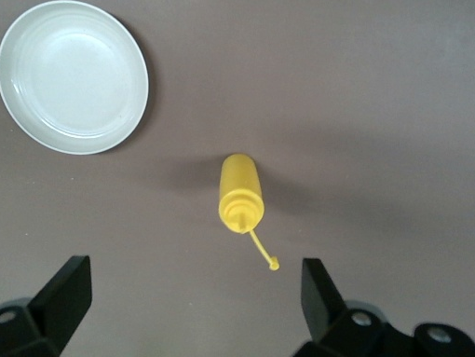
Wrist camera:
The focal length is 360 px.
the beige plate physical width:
7.8 in.
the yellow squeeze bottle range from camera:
14.8 in.
